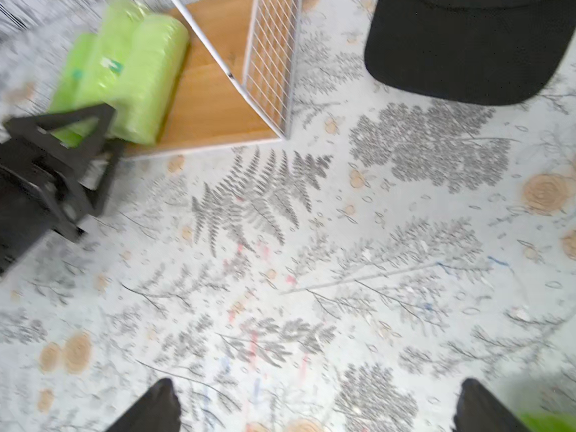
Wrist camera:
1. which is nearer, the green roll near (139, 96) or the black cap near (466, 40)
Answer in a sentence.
In this photo, of the green roll near (139, 96) and the black cap near (466, 40), the one closer to the camera is the black cap.
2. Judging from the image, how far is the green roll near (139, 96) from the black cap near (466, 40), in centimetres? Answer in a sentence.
The segment joining the green roll near (139, 96) and the black cap near (466, 40) has a length of 32 centimetres.
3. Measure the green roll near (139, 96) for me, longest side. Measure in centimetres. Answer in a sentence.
The longest visible dimension of the green roll near (139, 96) is 14 centimetres.
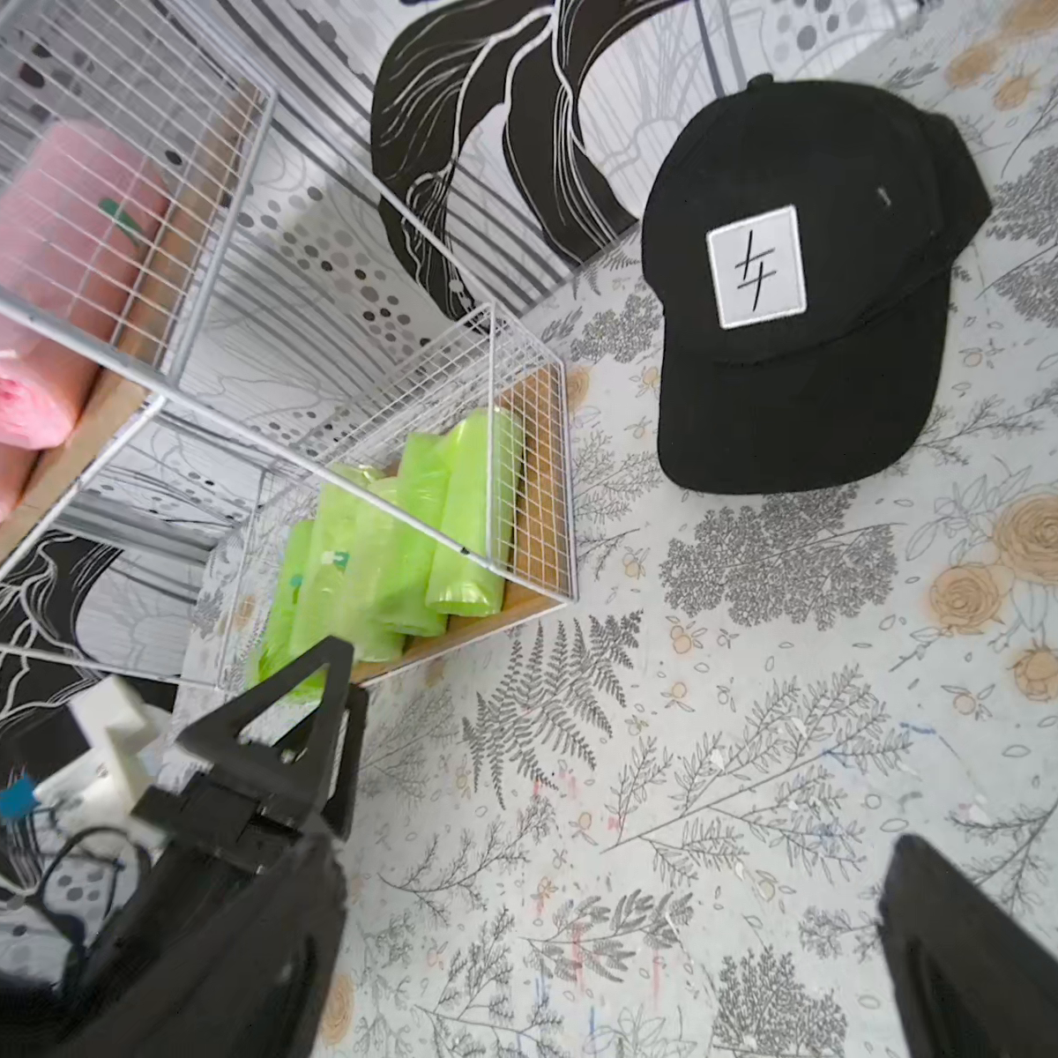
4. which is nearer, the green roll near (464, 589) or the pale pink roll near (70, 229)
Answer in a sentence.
In this photo, of the green roll near (464, 589) and the pale pink roll near (70, 229), the one closer to the camera is the pale pink roll.
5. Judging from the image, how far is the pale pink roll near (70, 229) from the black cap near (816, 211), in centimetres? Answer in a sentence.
The segment joining the pale pink roll near (70, 229) and the black cap near (816, 211) has a length of 33 centimetres.
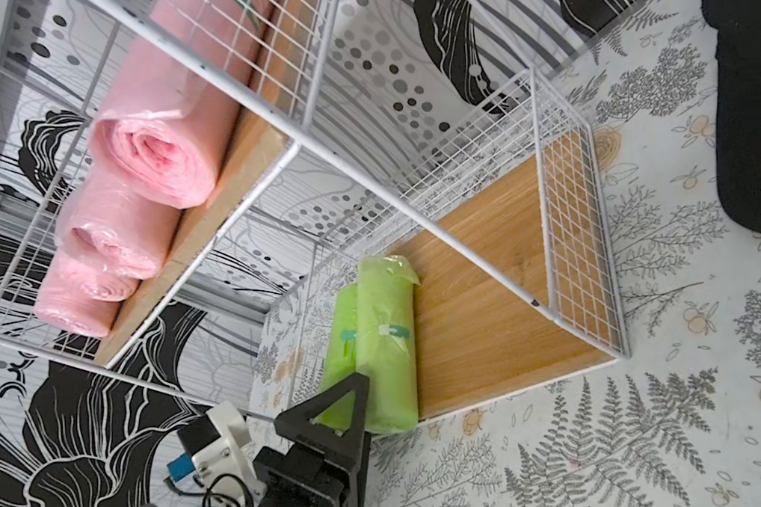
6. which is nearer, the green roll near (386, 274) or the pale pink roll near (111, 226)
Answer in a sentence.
In this photo, of the green roll near (386, 274) and the pale pink roll near (111, 226), the one closer to the camera is the pale pink roll.
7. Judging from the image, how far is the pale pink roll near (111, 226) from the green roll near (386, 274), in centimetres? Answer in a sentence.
The segment joining the pale pink roll near (111, 226) and the green roll near (386, 274) has a length of 27 centimetres.
